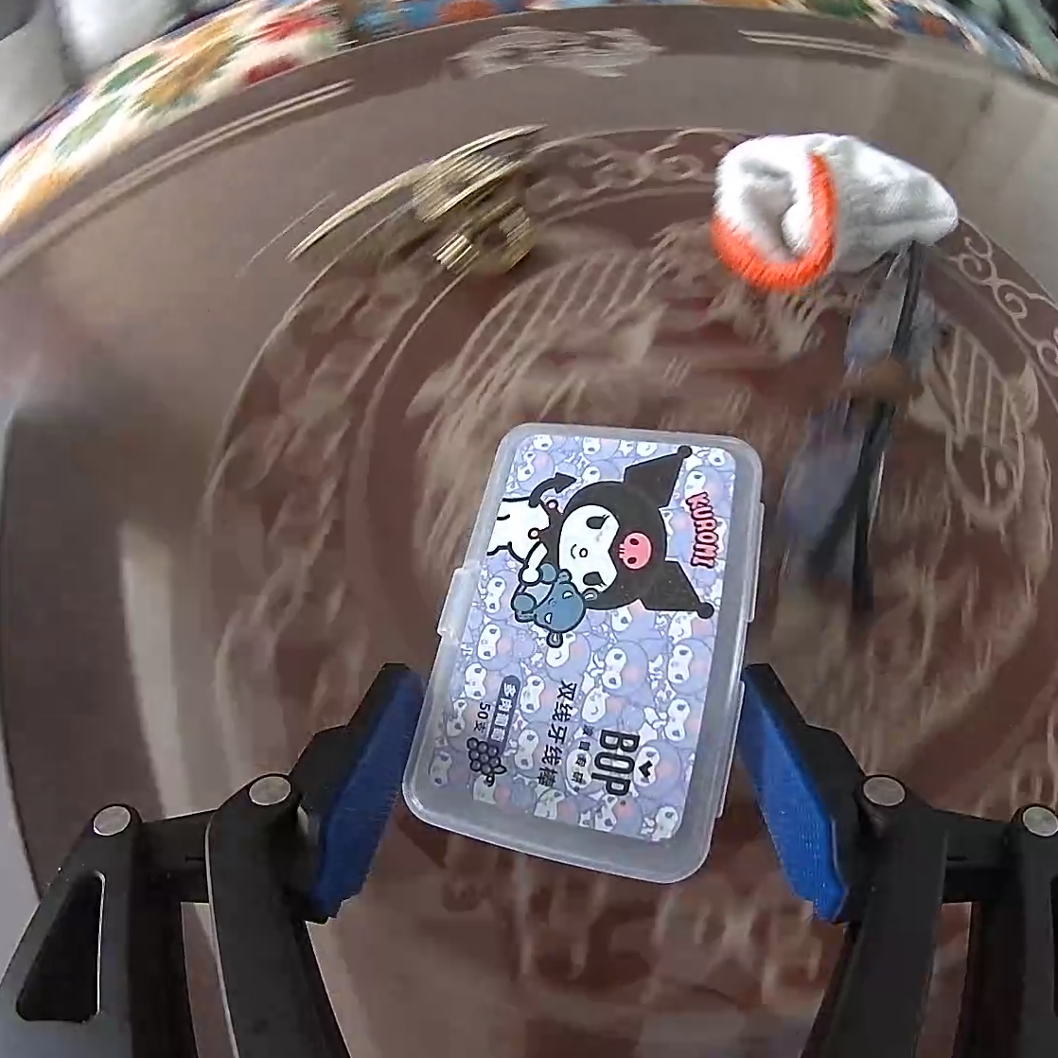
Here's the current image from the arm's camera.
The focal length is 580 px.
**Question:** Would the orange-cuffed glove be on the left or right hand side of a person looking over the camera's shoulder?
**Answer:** right

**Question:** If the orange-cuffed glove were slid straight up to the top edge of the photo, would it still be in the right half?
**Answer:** yes

